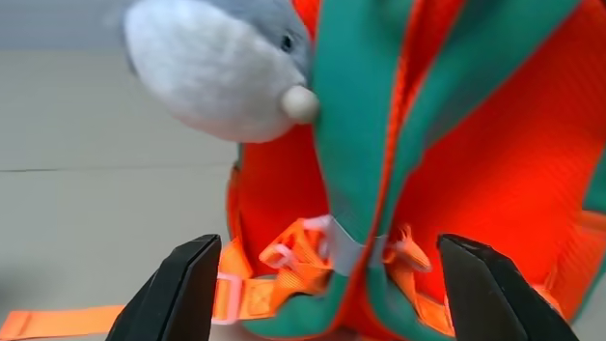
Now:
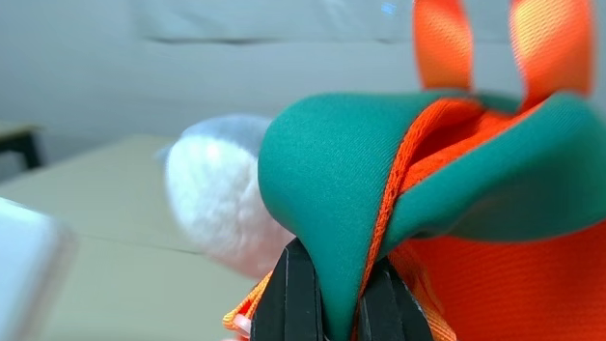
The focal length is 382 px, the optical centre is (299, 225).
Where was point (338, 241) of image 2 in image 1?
moved
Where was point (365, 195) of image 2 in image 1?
moved
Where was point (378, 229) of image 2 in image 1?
moved
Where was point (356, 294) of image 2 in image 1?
moved
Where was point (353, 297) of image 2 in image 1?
moved
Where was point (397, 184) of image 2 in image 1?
moved
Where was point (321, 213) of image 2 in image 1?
moved
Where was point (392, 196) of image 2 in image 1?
moved
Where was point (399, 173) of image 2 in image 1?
moved
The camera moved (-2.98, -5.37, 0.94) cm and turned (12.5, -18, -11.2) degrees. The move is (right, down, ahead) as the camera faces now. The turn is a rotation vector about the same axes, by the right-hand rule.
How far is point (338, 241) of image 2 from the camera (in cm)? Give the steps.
Same point in image 1: it moved, so can't triangulate
Estimated depth ≈ 8.9 cm
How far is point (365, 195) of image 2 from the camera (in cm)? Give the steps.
Same point in image 1: it moved, so can't triangulate
Estimated depth ≈ 8.6 cm
